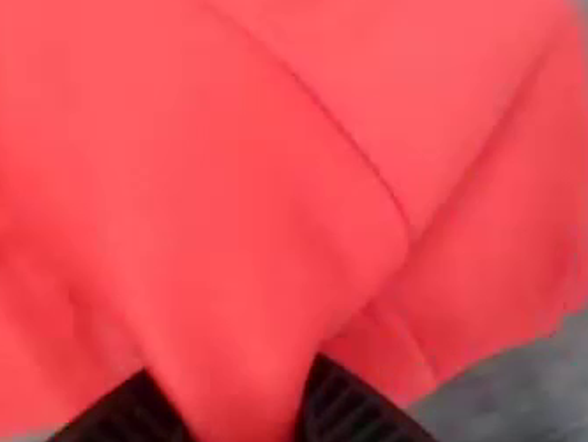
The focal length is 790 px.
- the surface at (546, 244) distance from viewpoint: 214 millimeters
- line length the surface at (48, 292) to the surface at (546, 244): 131 millimeters
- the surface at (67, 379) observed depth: 202 millimeters
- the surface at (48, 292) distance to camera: 200 millimeters
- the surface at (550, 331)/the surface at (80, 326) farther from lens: The surface at (550, 331)
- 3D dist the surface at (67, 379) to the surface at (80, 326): 13 millimeters
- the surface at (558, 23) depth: 200 millimeters
